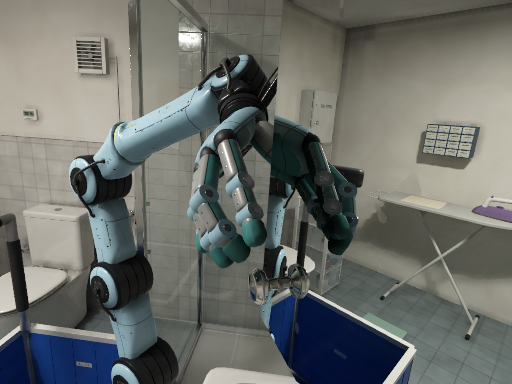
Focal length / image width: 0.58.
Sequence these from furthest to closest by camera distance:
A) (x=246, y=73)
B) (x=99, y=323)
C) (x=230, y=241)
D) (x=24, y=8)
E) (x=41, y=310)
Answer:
(x=99, y=323) > (x=24, y=8) > (x=41, y=310) > (x=246, y=73) > (x=230, y=241)

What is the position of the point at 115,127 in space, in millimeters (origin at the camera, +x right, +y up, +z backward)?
(-283, 130, -614)

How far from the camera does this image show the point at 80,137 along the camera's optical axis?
196.1cm

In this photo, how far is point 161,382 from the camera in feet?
2.382

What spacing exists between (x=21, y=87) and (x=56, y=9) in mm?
532

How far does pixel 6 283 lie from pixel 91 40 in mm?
1471

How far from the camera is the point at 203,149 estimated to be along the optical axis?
0.304m

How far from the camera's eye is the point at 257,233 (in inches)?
9.28

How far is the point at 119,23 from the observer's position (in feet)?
5.793

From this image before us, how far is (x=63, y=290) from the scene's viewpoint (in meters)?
1.830

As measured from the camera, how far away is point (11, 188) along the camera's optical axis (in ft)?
6.884

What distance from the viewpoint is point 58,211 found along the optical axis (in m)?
1.951

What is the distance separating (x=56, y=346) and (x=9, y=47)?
5.945 feet

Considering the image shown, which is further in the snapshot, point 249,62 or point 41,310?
point 41,310

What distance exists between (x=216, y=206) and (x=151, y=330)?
0.630 metres

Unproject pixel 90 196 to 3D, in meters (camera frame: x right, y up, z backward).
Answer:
(-0.358, -0.010, -0.660)

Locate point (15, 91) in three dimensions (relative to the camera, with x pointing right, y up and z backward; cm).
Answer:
(-152.4, 63.7, -193.5)

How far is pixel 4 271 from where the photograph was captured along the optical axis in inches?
89.55

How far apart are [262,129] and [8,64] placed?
2.314 meters

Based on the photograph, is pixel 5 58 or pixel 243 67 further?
pixel 5 58

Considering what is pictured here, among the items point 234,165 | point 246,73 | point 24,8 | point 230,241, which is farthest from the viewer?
point 24,8

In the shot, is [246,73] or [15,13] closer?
[246,73]

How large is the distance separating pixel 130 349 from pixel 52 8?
2.010 metres
